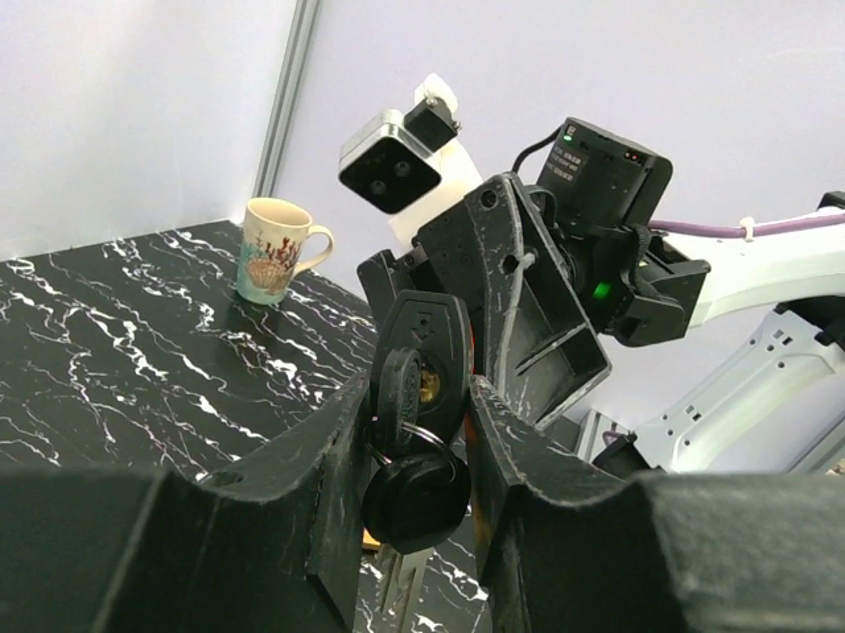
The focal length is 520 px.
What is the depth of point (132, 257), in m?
0.75
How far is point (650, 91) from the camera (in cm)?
69.6
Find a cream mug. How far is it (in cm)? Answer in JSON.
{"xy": [277, 227], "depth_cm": 70.5}
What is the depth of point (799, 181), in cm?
65.9
